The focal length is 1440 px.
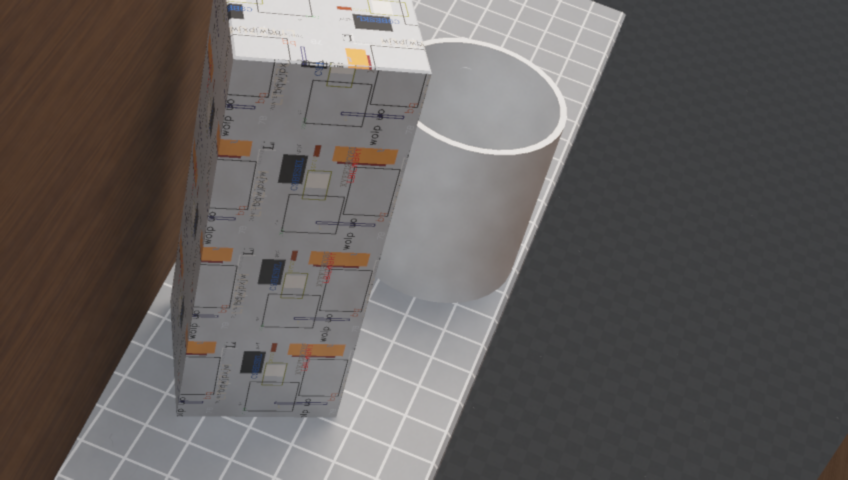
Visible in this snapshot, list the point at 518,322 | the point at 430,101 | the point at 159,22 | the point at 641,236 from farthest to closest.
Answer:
the point at 641,236 → the point at 518,322 → the point at 430,101 → the point at 159,22

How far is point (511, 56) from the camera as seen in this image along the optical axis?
0.700 m

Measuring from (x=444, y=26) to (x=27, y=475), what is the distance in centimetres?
43.6

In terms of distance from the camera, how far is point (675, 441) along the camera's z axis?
171.9 cm

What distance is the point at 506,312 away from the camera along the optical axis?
1.816 metres

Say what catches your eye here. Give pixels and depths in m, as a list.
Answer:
- mug (470, 188): 0.654 m

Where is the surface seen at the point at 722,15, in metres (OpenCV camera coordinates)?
(0.510, -0.383, 2.454)

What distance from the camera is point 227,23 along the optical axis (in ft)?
1.669

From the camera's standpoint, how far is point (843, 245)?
2.066 m

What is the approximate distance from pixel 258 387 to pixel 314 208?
106 mm

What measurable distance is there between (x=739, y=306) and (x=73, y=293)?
150.9cm

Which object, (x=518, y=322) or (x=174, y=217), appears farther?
(x=518, y=322)

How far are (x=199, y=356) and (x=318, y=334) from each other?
50 mm

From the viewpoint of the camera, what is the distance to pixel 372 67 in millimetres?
503

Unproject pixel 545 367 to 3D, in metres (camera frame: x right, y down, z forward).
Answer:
(0.149, 0.156, 1.761)

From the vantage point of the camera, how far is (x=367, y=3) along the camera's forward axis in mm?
530

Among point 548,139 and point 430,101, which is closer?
point 548,139

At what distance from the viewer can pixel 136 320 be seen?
64.0 centimetres
